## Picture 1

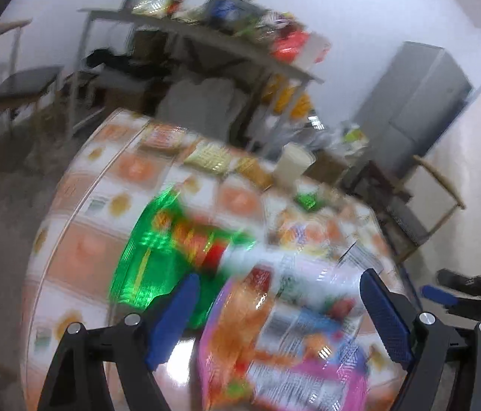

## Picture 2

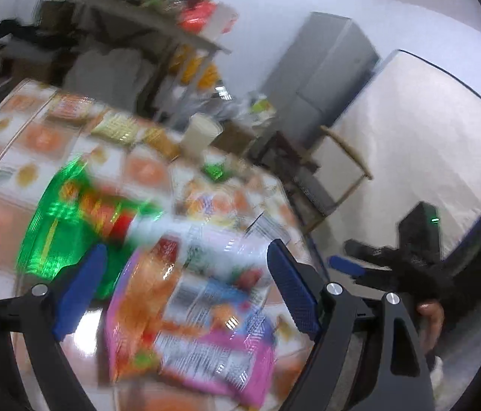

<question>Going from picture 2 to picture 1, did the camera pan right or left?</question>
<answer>left</answer>
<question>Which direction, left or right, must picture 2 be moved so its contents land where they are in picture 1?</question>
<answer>right</answer>
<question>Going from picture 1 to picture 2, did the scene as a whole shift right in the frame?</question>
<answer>no</answer>
